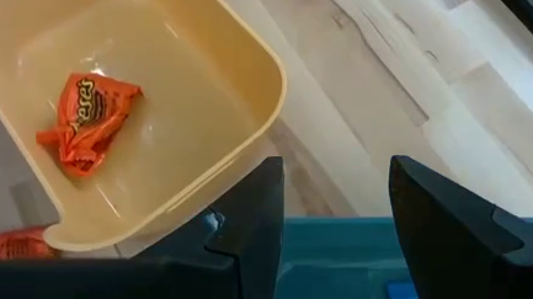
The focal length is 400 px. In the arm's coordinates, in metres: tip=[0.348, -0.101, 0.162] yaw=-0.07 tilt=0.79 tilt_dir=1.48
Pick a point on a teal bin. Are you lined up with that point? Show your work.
Teal bin: at (330, 282)
Spot straight below the gripper: (326, 228)
Error right in the picture ≈ 0.007 m
Error up in the picture ≈ -0.023 m
Picture right, in the arm's axes = (cos(yaw), sin(yaw)) = (cos(-0.07), sin(-0.07)) = (0.998, -0.070)
Picture up, in the arm's axes = (-sin(yaw), cos(yaw)) = (0.070, 0.998)
Move = error right × picture right + error up × picture up = 0.007 × (0.998, -0.070) + (-0.023) × (0.070, 0.998) = (0.005, -0.023) m
Target = tip + move = (0.348, -0.101) + (0.005, -0.023) = (0.353, -0.124) m
Distance to move = √(0.005² + (-0.023)²) = 0.024 m
Lined up (within 0.02 m)? 0.024 ≥ 0.02, so no
